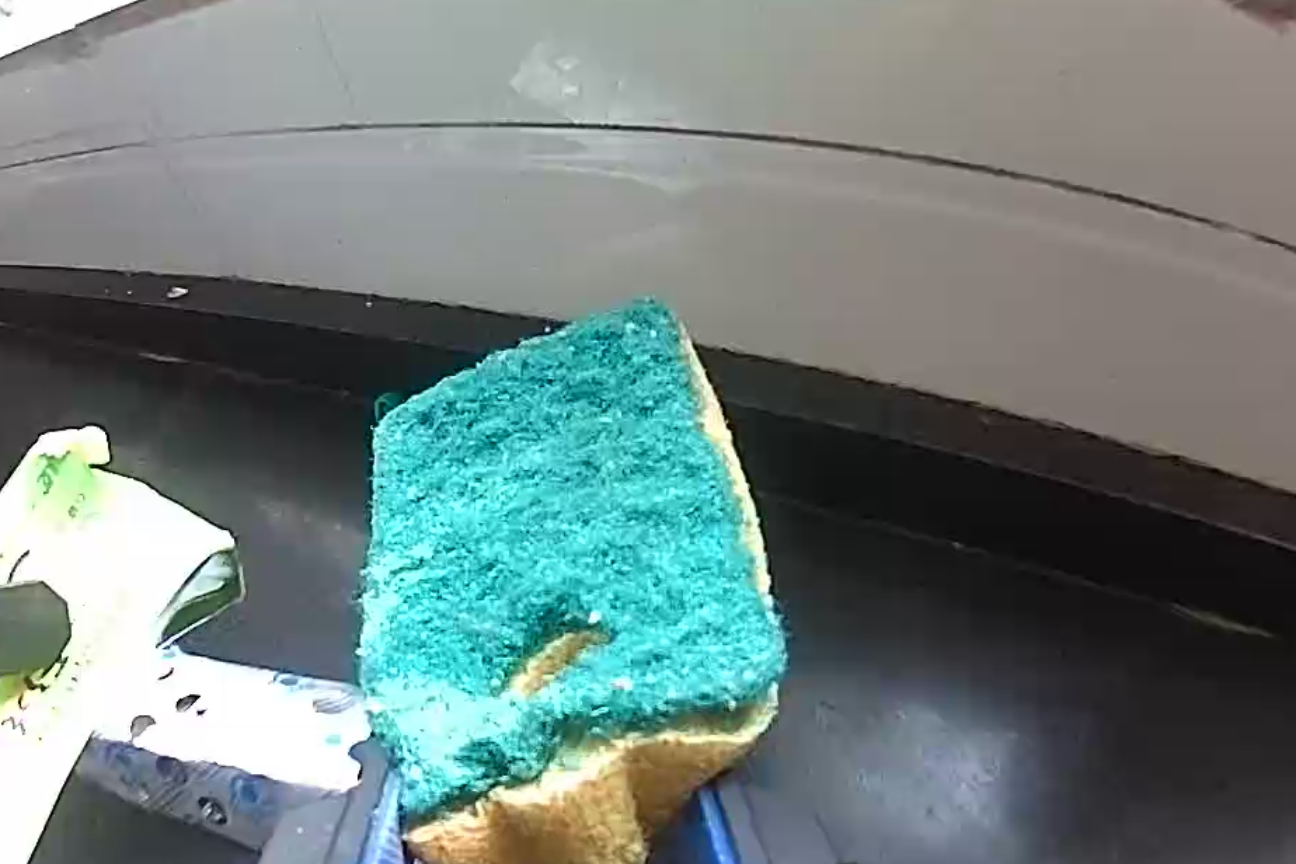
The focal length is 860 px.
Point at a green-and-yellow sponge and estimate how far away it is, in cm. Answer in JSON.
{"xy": [570, 617], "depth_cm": 10.3}
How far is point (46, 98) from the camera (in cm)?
27.5
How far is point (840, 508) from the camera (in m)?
0.246
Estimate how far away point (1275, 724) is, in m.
0.172
